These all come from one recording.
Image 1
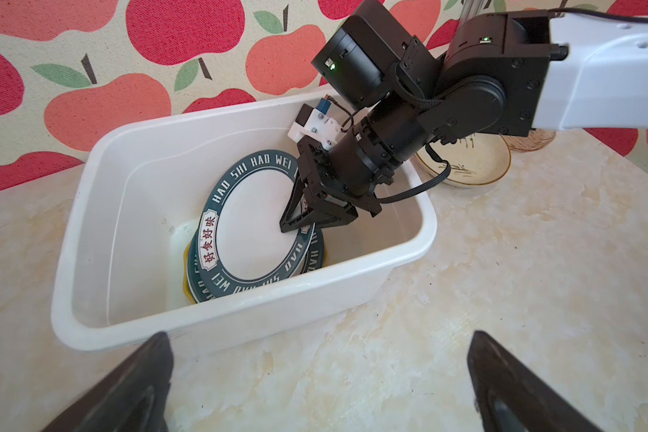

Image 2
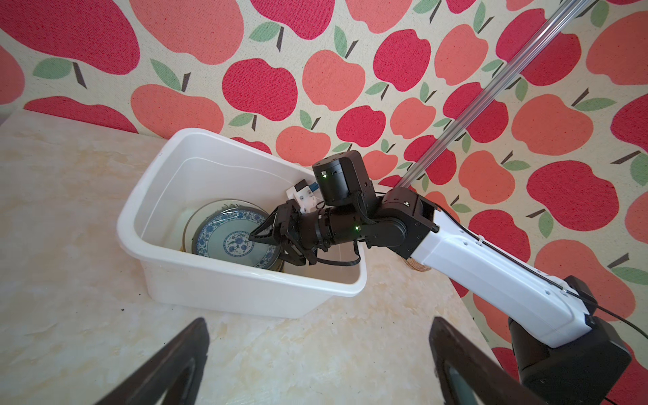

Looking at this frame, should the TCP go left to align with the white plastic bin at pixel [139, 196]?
yes
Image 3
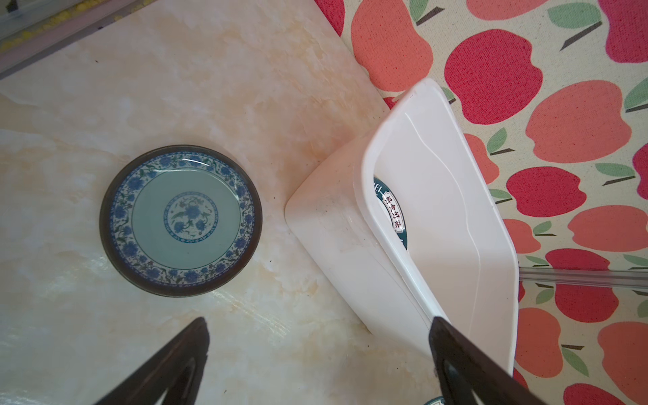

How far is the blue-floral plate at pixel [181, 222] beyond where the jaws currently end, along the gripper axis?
about 15.3 centimeters
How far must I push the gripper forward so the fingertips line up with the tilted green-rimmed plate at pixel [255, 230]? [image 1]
about 26.0 centimeters
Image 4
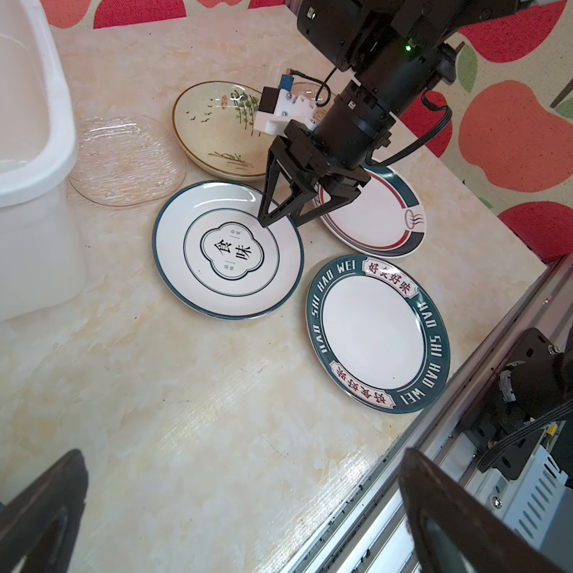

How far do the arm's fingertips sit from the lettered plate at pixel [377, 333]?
about 33.3 centimeters
